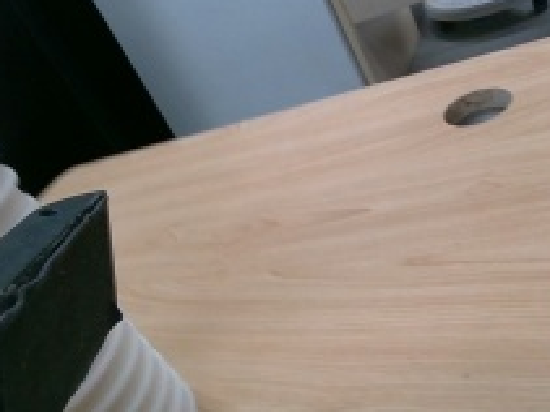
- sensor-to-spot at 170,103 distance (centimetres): 195.8
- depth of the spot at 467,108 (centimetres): 41.2
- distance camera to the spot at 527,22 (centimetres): 176.9
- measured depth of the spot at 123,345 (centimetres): 26.0
